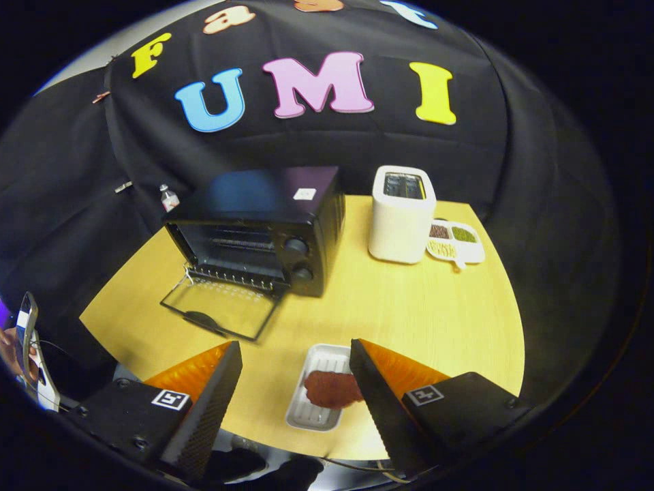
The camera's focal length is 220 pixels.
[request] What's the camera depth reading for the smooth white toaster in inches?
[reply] 15.5 inches
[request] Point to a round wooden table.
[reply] (429, 314)
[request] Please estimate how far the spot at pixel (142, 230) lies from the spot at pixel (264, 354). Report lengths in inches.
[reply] 47.5 inches
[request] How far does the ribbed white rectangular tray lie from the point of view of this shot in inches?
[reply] 8.7 inches
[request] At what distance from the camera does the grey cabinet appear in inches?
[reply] I can't tell, because I don't see any grey cabinet.
